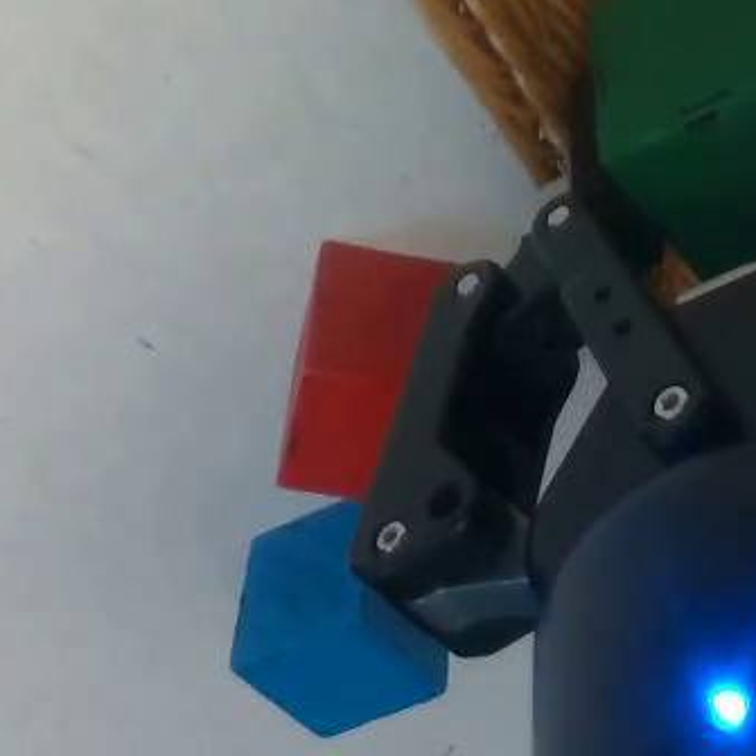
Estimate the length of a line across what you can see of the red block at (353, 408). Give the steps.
Actual size ≈ 6.8 cm
Edge pixels: (334, 496), (388, 253)
Size in pixels = √((388 − 334)² + (496 − 253)²) = 249 px
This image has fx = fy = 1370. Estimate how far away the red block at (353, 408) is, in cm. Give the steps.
Distance = focal length × actual size ÷ size in pixels = 1370 × 6.8 ÷ 249 = 37.4 cm
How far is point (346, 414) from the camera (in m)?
0.353
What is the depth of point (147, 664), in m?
0.509
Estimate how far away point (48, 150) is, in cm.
35.7
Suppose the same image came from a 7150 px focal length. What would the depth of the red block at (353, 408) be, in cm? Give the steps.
Distance = focal length × actual size ÷ size in pixels = 7150 × 6.8 ÷ 249 = 195.3 cm
